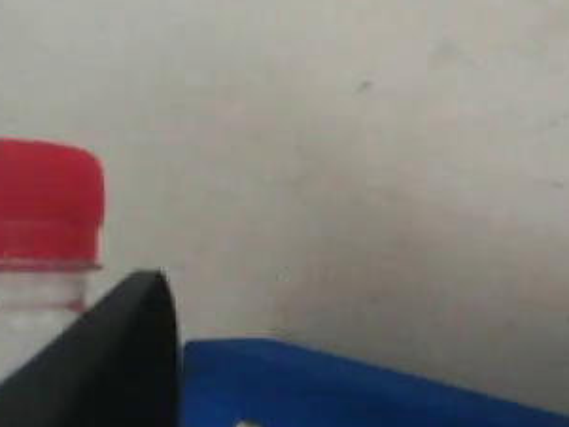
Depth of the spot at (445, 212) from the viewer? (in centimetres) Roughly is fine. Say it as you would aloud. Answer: Sixteen centimetres
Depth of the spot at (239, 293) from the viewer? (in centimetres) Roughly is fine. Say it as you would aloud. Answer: Nineteen centimetres
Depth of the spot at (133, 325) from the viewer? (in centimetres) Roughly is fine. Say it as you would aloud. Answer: Eleven centimetres
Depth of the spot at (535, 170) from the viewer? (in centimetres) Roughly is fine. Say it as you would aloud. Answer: Fifteen centimetres
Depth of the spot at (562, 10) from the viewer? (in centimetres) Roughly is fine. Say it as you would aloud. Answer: Fifteen centimetres
